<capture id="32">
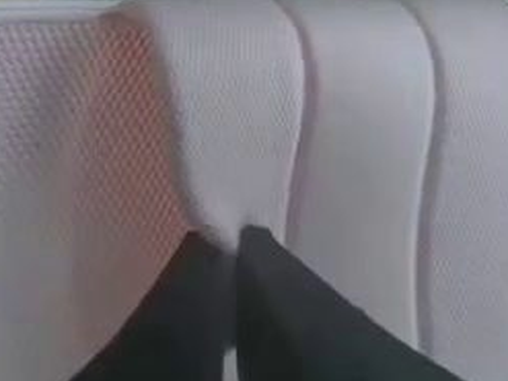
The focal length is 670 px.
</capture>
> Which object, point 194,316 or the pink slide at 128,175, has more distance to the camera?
The pink slide at 128,175.
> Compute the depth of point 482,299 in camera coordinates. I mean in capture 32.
~0.139m.
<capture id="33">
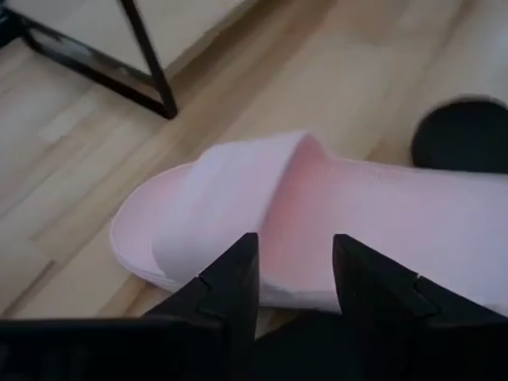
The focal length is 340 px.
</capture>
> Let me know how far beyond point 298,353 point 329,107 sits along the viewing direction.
~0.127m.
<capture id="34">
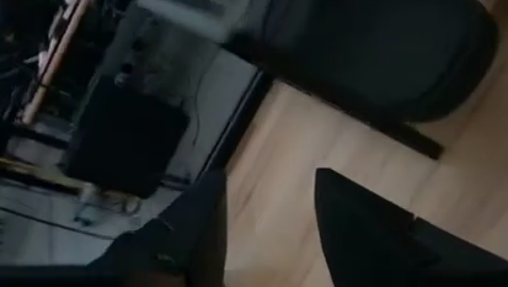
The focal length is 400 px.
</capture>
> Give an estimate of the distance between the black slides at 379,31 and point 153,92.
~2.945m.
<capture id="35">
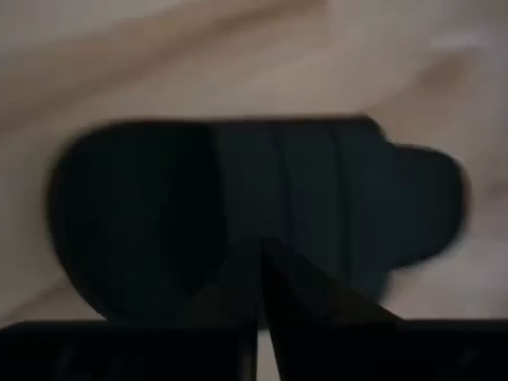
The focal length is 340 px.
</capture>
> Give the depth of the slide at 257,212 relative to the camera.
~0.146m.
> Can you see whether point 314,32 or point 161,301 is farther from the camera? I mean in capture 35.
Point 314,32.
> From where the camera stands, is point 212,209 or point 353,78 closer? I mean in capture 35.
Point 212,209.
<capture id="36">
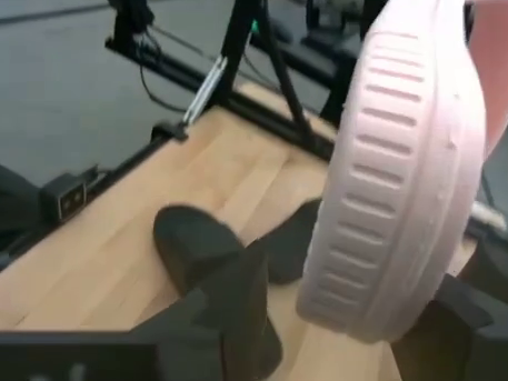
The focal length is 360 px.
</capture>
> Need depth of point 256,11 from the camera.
~0.706m.
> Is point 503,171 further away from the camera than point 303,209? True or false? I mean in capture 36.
True.
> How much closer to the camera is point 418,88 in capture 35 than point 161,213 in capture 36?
0.239m.
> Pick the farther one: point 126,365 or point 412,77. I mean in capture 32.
Point 412,77.
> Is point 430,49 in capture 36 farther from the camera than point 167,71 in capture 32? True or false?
False.
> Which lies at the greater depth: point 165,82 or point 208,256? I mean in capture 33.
Point 165,82.
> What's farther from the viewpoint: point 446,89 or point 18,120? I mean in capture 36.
Point 18,120.
